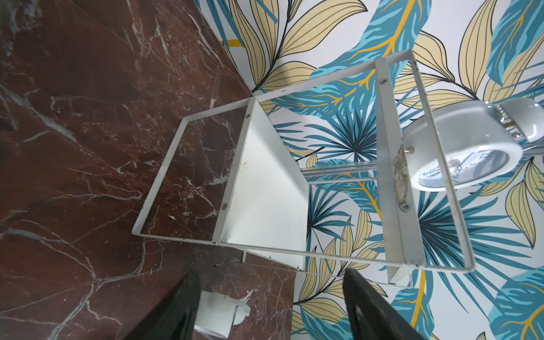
Is the point at (199,94) further away from the camera than the point at (164,101)? Yes or no?
=> yes
Is the point at (474,329) further away from the camera than the point at (455,35)? Yes or no?
=> yes
Is the point at (340,100) further away from the camera than the point at (178,158)? Yes or no?
=> yes
